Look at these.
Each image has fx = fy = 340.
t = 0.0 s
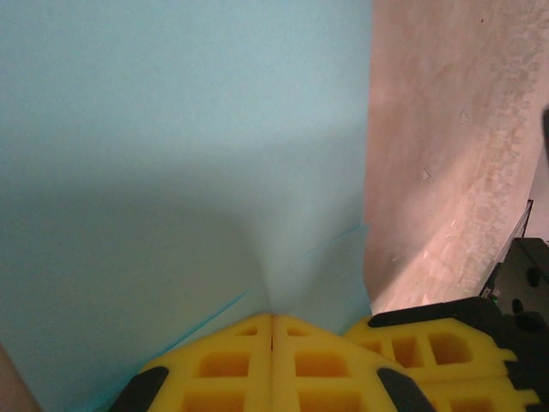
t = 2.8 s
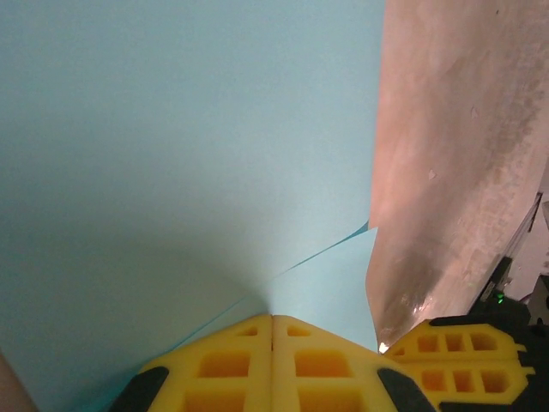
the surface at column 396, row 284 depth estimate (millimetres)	163
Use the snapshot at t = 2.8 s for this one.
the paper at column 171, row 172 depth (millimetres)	60
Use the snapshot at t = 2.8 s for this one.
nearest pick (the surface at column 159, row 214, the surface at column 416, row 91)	surface at column 159, row 214
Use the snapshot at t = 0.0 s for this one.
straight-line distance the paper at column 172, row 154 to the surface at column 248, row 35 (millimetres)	29
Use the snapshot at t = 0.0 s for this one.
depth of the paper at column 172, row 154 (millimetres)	61
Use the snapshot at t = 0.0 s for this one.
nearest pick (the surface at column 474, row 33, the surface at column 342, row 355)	surface at column 342, row 355
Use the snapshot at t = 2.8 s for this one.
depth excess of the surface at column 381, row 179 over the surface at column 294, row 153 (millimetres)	38
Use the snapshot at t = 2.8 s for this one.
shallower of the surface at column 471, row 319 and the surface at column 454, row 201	surface at column 471, row 319
